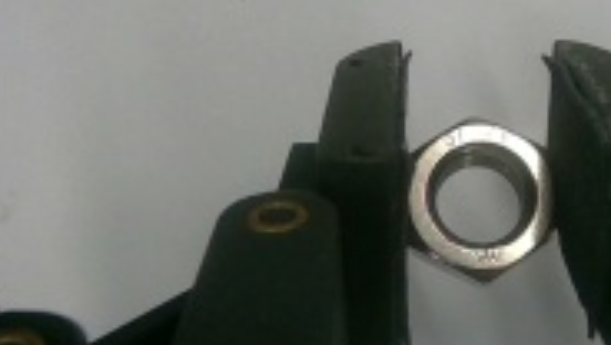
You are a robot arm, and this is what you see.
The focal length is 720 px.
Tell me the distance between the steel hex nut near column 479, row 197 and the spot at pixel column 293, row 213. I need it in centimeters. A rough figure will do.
Close to 6 centimeters.
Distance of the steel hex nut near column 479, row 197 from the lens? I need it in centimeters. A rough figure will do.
Depth: 12 centimeters.
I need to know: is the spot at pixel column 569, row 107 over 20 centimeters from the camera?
no
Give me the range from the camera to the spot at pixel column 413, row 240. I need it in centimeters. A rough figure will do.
About 9 centimeters from the camera.
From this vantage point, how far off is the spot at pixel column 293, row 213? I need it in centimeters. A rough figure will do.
Approximately 8 centimeters.
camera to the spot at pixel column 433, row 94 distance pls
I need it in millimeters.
140 millimeters or so.
